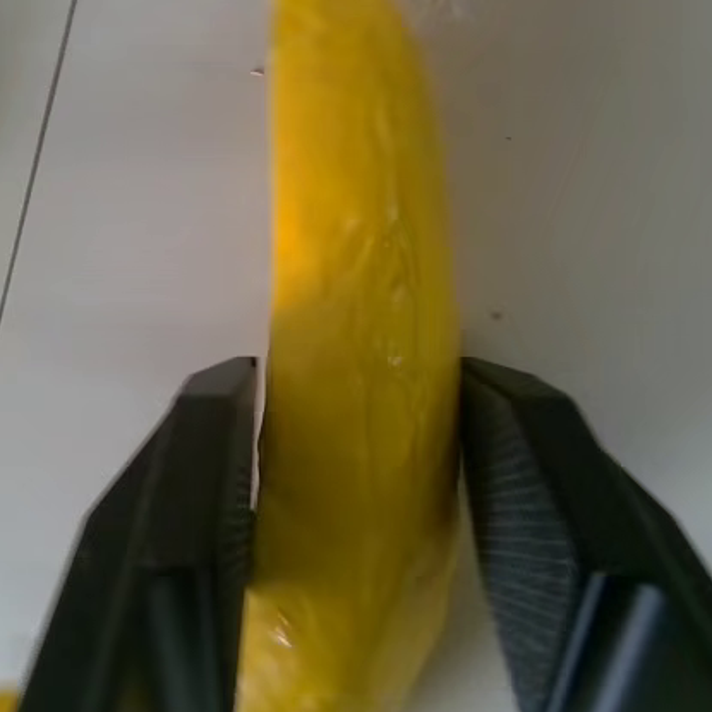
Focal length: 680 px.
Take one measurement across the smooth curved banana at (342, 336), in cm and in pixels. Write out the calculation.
True span ≈ 2.5 cm
Edges: (270, 333), (458, 343)
Span in the image = √((458 − 270)² + (343 − 333)²) = 188 px
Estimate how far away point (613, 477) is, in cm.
7.2
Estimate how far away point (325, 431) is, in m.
0.08
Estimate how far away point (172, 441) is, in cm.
7.2
